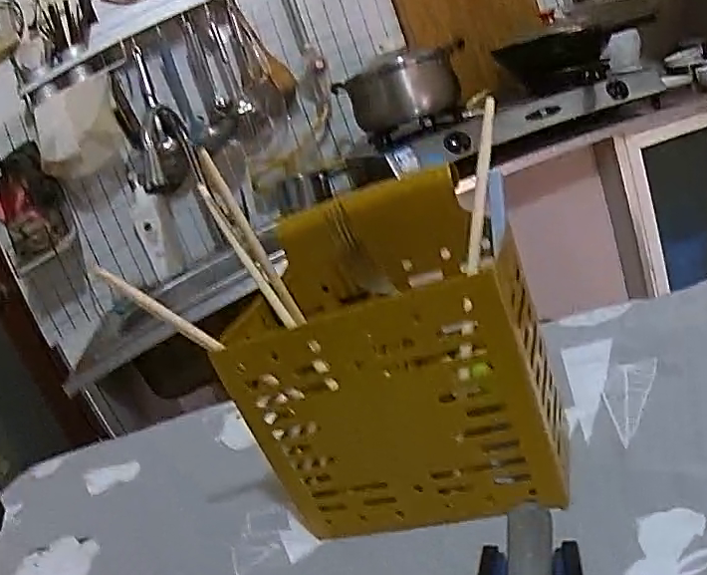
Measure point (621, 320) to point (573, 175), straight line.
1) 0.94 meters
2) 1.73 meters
1) 0.94 meters
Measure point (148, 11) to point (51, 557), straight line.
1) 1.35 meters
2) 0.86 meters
1) 1.35 meters
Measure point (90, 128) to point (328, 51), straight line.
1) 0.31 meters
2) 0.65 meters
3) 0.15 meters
2) 0.65 meters
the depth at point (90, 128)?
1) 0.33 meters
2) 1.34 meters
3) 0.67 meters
2) 1.34 meters
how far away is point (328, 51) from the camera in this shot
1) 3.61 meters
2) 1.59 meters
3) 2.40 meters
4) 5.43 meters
2) 1.59 meters
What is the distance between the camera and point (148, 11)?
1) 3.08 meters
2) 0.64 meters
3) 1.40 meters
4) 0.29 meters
3) 1.40 meters
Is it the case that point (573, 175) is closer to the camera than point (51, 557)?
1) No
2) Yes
1) No
